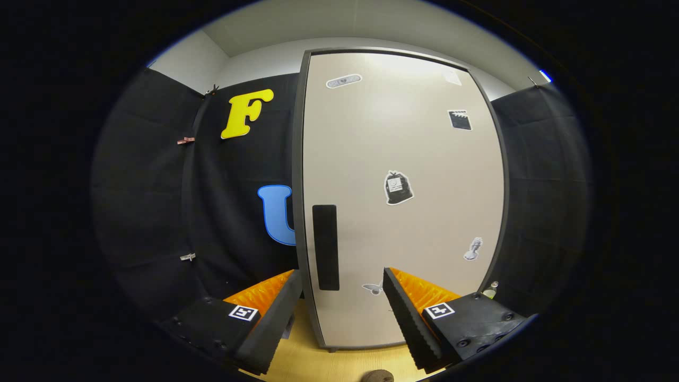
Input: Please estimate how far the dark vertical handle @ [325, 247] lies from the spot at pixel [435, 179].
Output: 204 millimetres
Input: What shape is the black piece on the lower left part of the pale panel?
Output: A tall, upright rectangle
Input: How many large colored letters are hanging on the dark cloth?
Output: There are two large letters on the cloth.
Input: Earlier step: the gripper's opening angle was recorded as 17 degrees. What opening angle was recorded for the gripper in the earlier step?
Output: 17 degrees
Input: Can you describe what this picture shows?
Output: A two-fingered gripper faces a pale, dark-edged panel decorated with stickers, with black cloth hanging on both sides.
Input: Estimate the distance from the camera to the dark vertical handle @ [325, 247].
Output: 246 millimetres
